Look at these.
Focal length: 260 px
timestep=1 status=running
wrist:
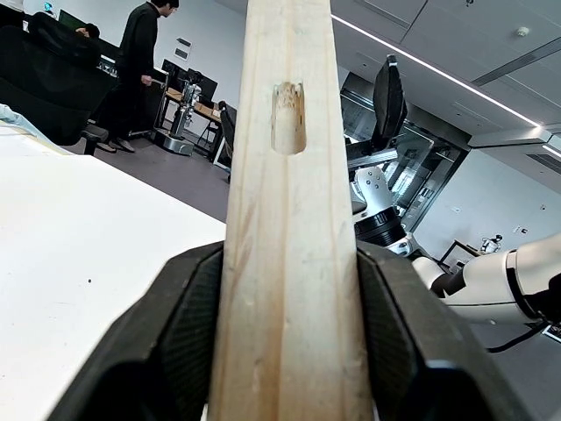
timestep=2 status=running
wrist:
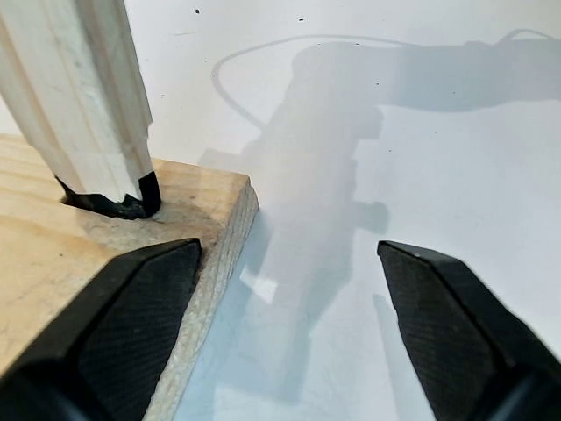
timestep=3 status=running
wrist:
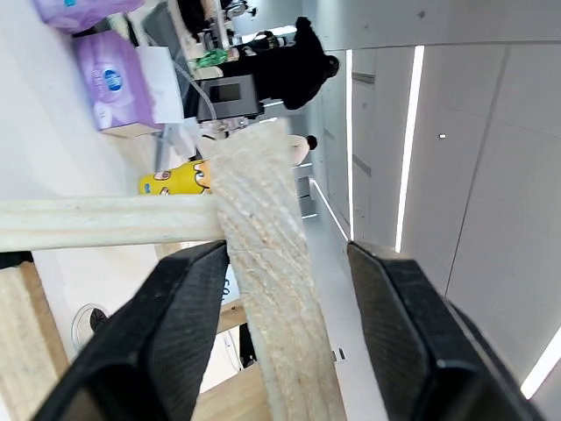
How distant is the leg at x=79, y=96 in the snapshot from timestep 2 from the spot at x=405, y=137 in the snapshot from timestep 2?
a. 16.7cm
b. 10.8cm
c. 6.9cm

a

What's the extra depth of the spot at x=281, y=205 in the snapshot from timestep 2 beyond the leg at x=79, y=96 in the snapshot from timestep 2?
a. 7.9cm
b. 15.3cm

a

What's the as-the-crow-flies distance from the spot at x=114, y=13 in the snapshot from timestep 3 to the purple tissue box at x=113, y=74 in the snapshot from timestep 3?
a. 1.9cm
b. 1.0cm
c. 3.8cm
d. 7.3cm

d

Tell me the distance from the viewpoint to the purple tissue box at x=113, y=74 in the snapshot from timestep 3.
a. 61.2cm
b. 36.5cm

b

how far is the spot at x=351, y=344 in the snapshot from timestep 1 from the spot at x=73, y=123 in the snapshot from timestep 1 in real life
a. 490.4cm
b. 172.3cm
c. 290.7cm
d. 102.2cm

b

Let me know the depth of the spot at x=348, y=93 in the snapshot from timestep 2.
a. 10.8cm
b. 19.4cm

b

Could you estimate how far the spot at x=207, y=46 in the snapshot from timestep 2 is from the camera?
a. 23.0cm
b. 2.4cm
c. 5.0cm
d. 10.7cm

a

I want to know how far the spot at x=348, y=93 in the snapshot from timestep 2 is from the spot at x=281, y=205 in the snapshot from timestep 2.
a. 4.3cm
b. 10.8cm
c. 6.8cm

b

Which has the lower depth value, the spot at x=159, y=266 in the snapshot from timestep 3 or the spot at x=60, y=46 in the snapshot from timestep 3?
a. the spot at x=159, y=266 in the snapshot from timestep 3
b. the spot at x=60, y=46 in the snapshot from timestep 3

a

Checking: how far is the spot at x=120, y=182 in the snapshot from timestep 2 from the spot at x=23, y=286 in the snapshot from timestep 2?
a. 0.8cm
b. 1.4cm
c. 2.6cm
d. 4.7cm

d

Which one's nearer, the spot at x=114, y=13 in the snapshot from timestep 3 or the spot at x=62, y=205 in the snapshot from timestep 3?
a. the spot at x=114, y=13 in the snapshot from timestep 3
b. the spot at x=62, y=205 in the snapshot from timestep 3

b

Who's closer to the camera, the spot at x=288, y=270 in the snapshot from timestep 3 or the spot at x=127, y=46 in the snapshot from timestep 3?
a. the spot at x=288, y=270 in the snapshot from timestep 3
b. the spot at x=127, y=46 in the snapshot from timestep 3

a

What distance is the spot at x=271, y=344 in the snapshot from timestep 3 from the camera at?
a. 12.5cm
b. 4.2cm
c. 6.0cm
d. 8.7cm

d

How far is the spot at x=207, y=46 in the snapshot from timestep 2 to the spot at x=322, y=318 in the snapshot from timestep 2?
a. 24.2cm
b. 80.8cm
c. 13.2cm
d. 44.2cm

a

